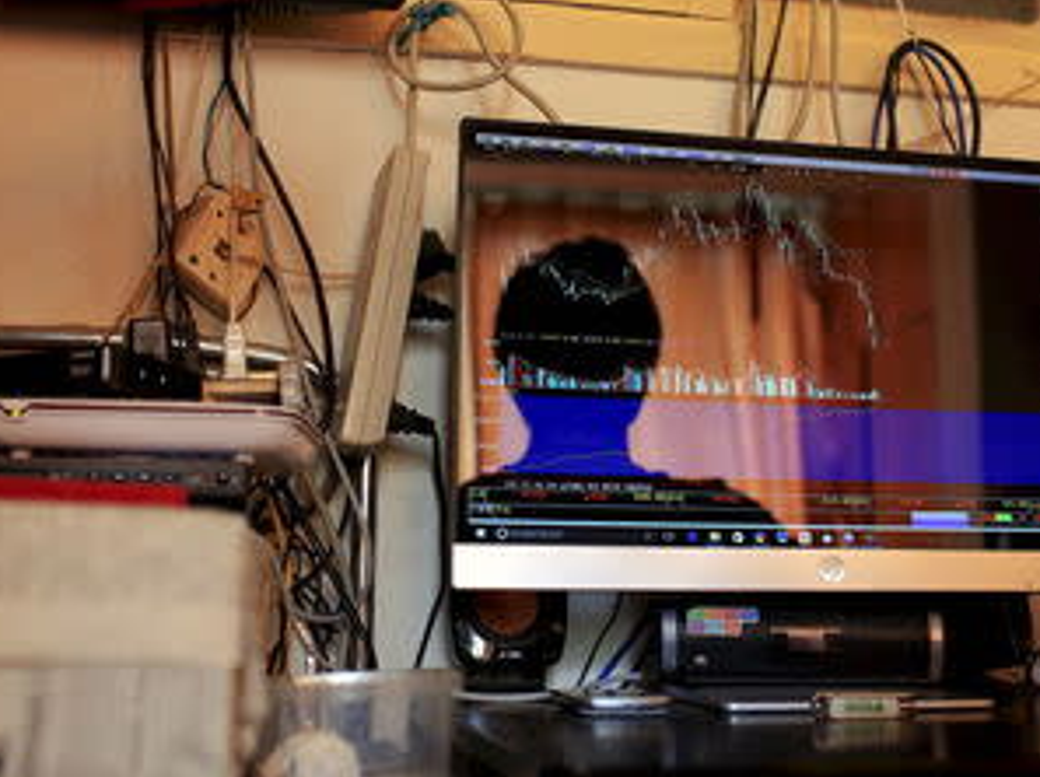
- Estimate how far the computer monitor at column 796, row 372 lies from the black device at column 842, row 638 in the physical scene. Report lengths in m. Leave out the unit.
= 0.20
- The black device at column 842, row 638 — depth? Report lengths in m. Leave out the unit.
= 1.59
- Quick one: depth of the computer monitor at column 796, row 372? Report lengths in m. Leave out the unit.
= 1.63
